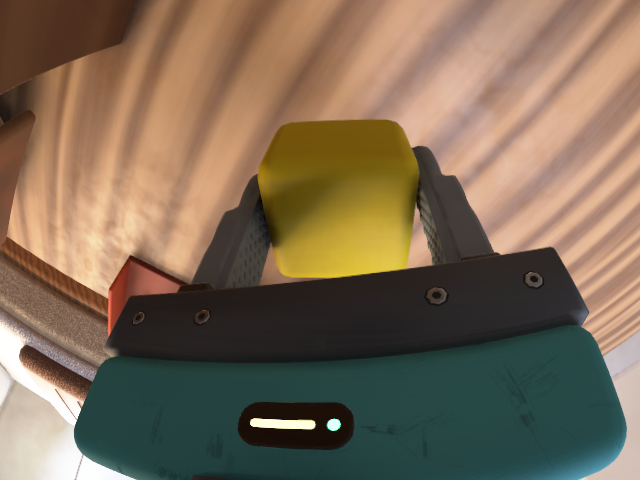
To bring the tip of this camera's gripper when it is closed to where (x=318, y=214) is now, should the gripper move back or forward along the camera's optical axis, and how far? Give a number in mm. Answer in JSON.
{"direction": "back", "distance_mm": 31}

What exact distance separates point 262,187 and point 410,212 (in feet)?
0.18

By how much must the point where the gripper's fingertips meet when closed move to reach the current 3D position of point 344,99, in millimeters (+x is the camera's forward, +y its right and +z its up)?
(57, 7, 66)

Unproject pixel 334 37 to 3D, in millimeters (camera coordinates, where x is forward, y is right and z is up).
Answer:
(178, 9, 129)

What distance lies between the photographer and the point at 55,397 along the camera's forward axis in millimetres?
1268

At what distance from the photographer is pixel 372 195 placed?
0.11m

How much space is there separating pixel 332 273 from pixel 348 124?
64mm

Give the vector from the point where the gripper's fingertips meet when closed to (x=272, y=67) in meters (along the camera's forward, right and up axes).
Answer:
(0.044, -0.042, 0.086)

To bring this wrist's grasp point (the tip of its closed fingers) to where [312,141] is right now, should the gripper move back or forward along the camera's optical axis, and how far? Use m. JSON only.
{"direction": "back", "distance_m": 0.030}

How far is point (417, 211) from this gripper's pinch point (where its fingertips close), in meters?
0.13

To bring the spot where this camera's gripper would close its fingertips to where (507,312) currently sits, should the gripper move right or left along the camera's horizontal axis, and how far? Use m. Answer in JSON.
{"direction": "right", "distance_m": 0.024}

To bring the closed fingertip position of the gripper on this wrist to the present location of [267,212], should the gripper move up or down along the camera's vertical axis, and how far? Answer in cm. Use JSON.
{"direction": "down", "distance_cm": 1.9}

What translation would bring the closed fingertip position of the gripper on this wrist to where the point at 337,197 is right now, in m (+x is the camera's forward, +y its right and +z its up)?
(-0.036, -0.004, -0.015)

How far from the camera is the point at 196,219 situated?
0.933 feet

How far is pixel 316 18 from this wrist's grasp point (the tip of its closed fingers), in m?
0.11

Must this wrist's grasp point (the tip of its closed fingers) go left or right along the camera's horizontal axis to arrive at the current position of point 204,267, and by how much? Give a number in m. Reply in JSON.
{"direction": "left", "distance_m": 0.049}

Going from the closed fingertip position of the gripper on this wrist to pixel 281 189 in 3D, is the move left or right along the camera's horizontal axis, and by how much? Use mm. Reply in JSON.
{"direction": "left", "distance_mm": 23}

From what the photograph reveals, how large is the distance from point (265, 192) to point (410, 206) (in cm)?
5.3

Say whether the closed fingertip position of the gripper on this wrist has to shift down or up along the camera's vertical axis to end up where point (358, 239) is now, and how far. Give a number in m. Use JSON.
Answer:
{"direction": "down", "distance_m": 0.029}

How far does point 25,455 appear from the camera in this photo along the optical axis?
2.10 meters
